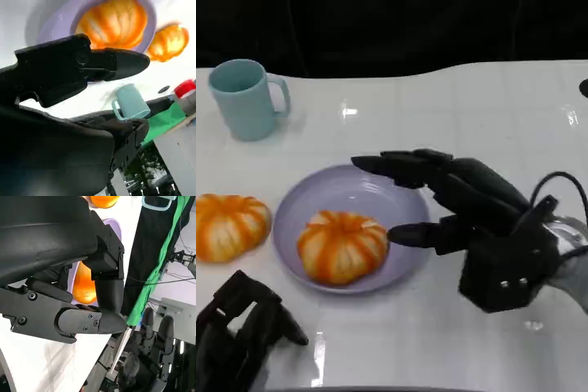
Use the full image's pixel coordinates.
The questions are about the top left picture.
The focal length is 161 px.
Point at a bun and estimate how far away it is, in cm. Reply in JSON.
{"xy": [113, 20], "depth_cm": 20.2}
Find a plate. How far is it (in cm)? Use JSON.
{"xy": [56, 24], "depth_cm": 19.9}
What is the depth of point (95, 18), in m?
0.20
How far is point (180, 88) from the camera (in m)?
0.68
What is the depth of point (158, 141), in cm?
252.5
